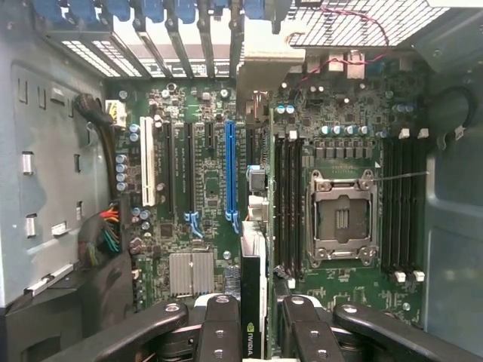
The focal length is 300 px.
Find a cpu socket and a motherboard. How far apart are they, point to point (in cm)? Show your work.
Cpu socket: pixel (341, 205), depth ≈ 30.8 cm
Motherboard: pixel (337, 150), depth ≈ 30.1 cm
Offset across the image ≈ 5.7 cm
Depth offset = 30.8 - 30.1 = 0.7 cm
Total distance = sqrt(offset across the image^2 + depth offset^2) = sqrt(5.7^2 + 0.7^2) = 5.7 cm
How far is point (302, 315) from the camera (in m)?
0.095
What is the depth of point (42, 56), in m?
0.193
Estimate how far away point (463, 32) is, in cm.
21.0
